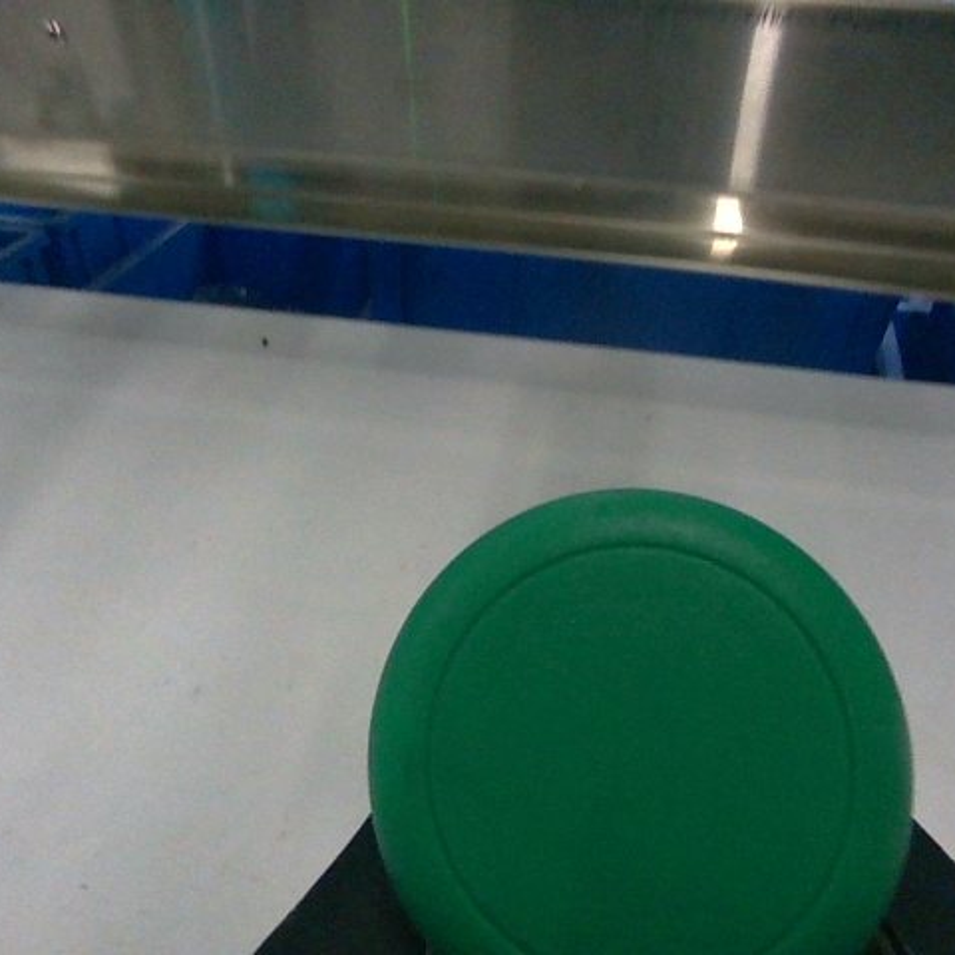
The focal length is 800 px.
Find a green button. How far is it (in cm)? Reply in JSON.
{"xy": [643, 729], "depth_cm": 6.3}
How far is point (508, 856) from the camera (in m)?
0.060
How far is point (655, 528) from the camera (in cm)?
6.7
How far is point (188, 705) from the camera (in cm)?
29.1
